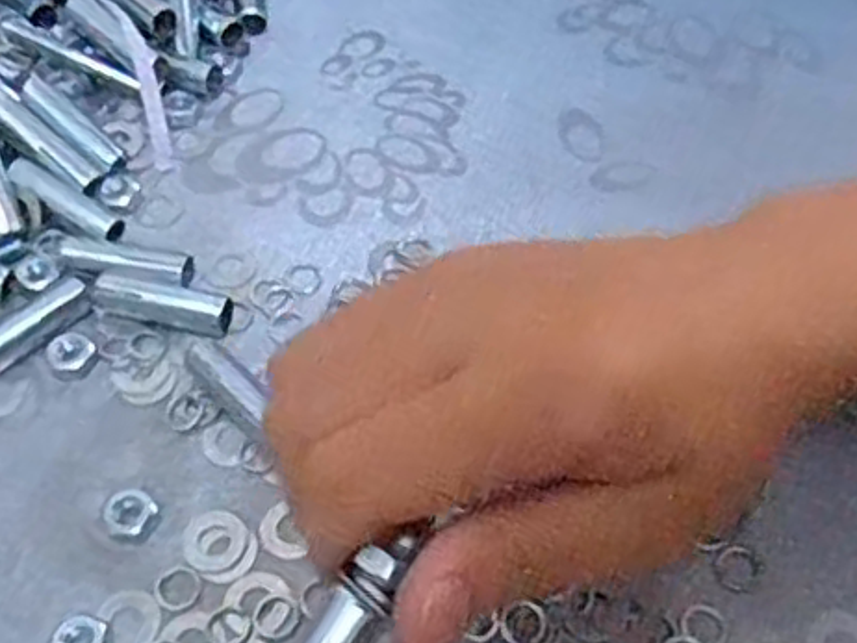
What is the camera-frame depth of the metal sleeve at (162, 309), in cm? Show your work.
Edges: (90, 289), (231, 320)
Real size across the view ≈ 4.2 cm
Size in the image = √((231 − 90)² + (320 − 289)²) = 144 px
Focal length ≈ 1040 px
Depth = focal length × real size / size in the image = 1040 × 4.2 / 144 = 30.3 cm
